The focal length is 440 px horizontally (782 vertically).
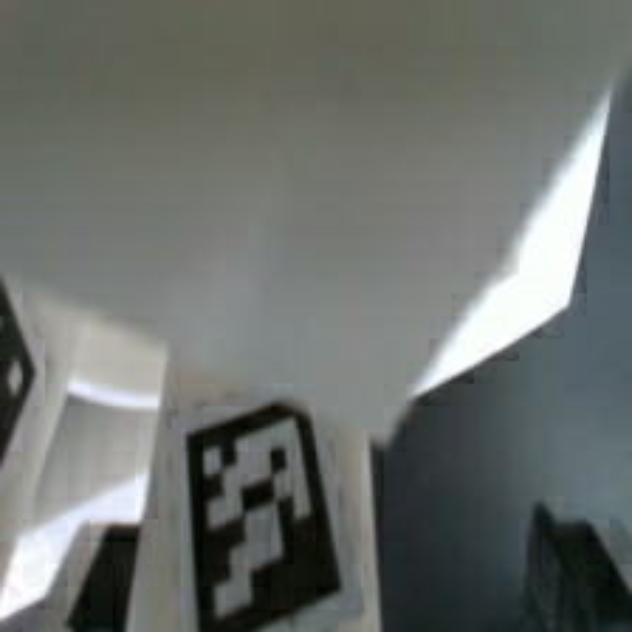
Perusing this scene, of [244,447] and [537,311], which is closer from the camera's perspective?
[244,447]

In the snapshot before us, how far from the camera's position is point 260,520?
69mm

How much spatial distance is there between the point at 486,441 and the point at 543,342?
0.141 feet

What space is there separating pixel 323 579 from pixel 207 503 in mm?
19

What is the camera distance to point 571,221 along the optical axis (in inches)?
4.86

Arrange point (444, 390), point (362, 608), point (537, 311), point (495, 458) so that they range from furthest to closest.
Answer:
point (495, 458), point (444, 390), point (537, 311), point (362, 608)

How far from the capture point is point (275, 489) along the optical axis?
7.1 centimetres

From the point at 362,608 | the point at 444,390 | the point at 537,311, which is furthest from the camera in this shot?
the point at 444,390

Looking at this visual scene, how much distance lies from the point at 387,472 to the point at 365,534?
156mm

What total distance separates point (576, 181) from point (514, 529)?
19.6 centimetres

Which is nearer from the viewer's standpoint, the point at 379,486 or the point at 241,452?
the point at 241,452

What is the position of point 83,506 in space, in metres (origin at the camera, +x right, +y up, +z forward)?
(-0.072, -0.033, 0.135)

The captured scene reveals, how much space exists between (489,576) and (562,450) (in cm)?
8.2

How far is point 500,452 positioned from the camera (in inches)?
9.23

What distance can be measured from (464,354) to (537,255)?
2.7 centimetres

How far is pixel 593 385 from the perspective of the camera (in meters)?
0.224

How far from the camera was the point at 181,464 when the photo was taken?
0.236ft

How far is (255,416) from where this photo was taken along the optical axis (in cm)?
7.6

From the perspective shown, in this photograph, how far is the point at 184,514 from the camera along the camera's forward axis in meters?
0.069

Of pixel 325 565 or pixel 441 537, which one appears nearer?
pixel 325 565

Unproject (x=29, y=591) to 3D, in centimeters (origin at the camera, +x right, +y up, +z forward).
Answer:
(-9.5, -5.2, 14.6)

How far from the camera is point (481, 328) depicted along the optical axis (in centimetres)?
13.6

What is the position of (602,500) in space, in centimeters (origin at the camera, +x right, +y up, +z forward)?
(18.2, -6.9, 28.8)
